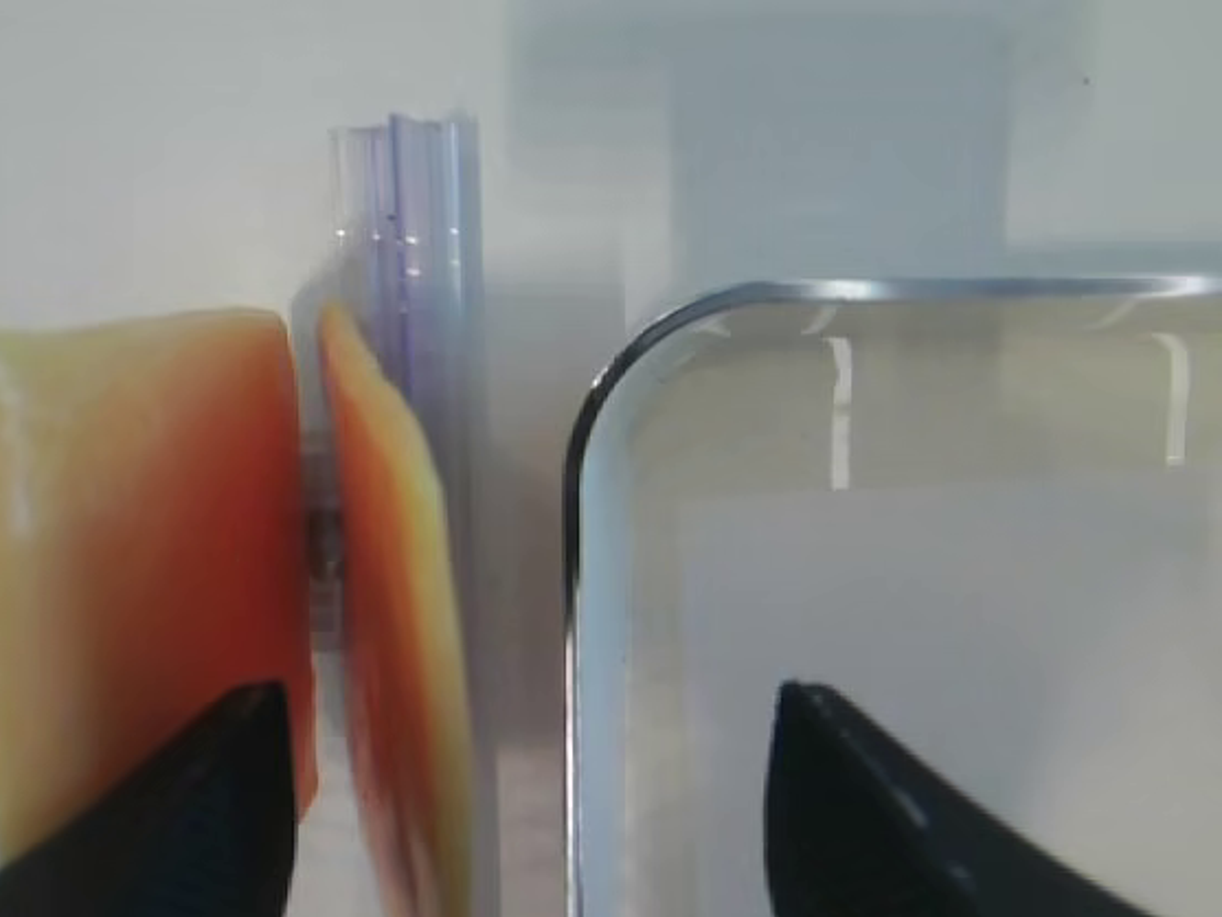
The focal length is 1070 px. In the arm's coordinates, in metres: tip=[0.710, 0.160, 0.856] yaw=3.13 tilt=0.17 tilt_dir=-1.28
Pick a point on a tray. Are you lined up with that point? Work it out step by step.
Tray: pixel (931, 499)
Where the gripper would land: (544, 559)
Error right in the image ≈ 0.065 m
Error up in the image ≈ 0.012 m
Image right, in the arm's axes = (cos(yaw), sin(yaw)) = (cos(3.13), sin(3.13)) = (-1.000, 0.012)
Image up, in the arm's axes = (-sin(yaw), cos(yaw)) = (-0.012, -1.000)
Move = error right · image right + error up · image up = 0.065 · (-1.000, 0.012) + 0.012 · (-0.012, -1.000) = (-0.065, -0.011) m
New position = tip + move = (0.710, 0.160) + (-0.065, -0.011) = (0.645, 0.149) m
Length of the move = √((-0.065)² + (-0.011)²) = 0.066 m
Lined up (within 0.02 m)? 0.066 ≥ 0.02, so no
